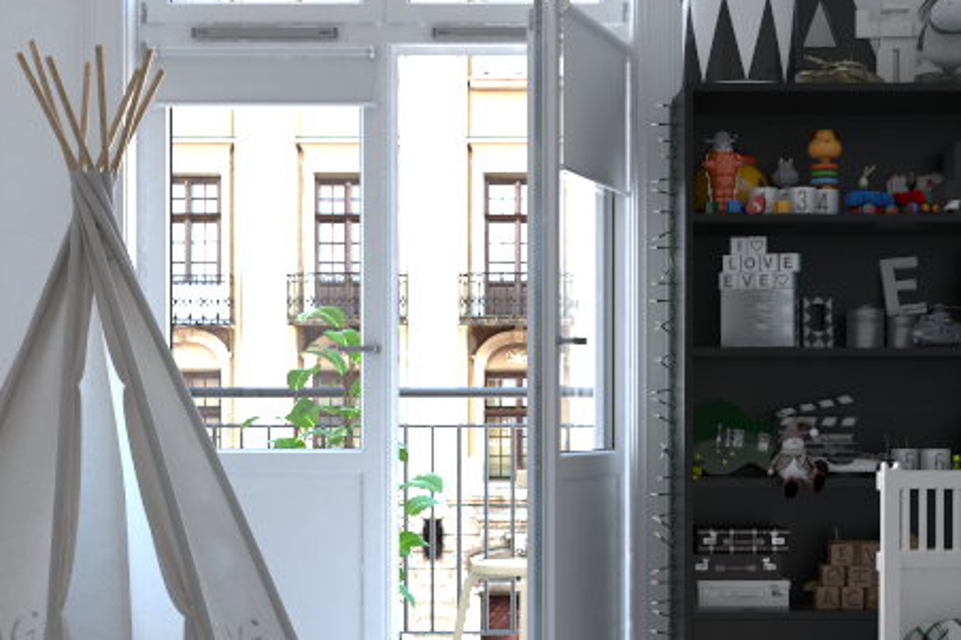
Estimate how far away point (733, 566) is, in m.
4.477
